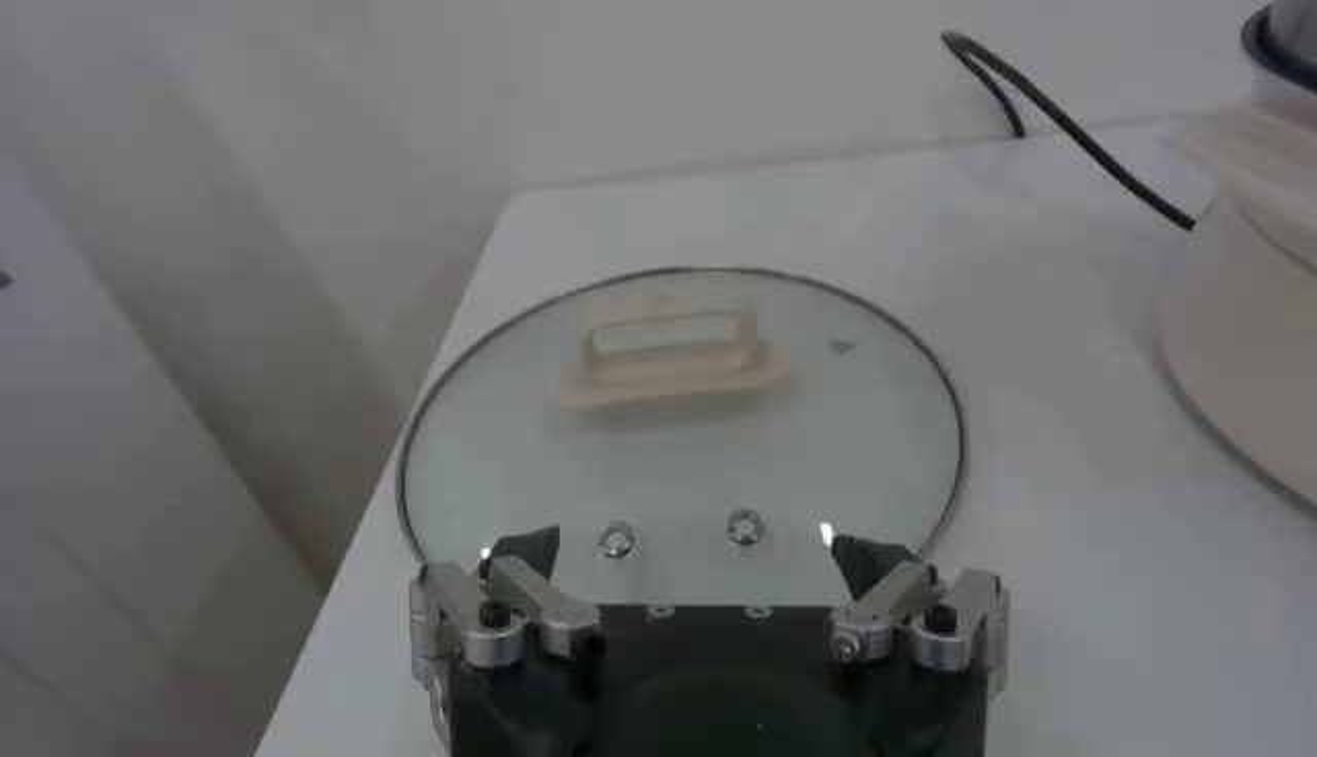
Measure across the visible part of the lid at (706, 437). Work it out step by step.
Real size ≈ 27.8 cm
Opposite edges: (406, 437), (962, 437)
Size in pixels = 962 - 406 = 556 px
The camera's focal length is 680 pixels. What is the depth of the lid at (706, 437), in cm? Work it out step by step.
Depth = focal length × real size / size in pixels = 680 × 27.8 / 556 = 34.0 cm
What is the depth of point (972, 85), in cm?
56.2
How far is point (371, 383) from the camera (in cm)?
73.3
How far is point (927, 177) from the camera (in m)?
0.544
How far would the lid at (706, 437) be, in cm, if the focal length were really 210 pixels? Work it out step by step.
Depth = focal length × real size / size in pixels = 210 × 27.8 / 556 = 10.5 cm
